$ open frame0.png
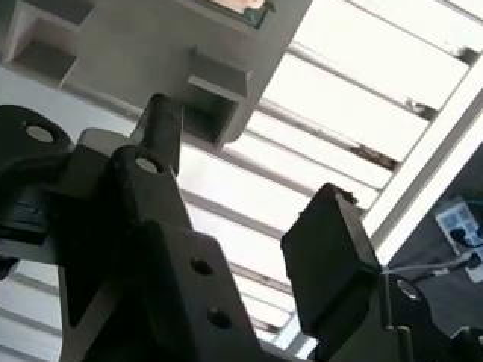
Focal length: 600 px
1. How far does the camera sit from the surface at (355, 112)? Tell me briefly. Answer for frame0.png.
The surface at (355, 112) is at a depth of 37.2 centimeters.
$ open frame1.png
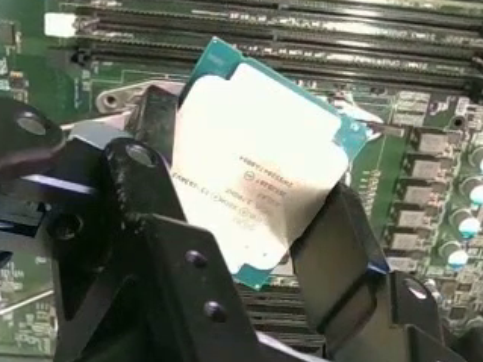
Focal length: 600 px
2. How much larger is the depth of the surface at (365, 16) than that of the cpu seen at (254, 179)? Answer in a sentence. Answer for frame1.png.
Along the viewing axis, the surface at (365, 16) lies beyond the cpu seen at (254, 179) by 5.8 centimeters.
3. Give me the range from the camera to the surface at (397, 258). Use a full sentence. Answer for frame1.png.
The camera's distance to the surface at (397, 258) comes out to 24.3 centimeters.
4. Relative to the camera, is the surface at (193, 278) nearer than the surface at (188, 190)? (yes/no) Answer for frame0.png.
yes
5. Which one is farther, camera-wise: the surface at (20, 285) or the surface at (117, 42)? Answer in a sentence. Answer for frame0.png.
Out of the surface at (20, 285) and the surface at (117, 42), the one further from the camera is the surface at (20, 285).
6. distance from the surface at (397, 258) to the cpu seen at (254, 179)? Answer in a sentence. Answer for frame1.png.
The cpu seen at (254, 179) lies at a distance from the surface at (397, 258) of about 11.7 centimeters.
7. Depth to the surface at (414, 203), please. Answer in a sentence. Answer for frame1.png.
The z-distance from the camera to the surface at (414, 203) is 23.6 centimeters.
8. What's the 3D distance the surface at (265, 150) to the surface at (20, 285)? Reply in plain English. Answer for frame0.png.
Straight-line distance, the surface at (265, 150) to the surface at (20, 285): 21.0 centimeters.
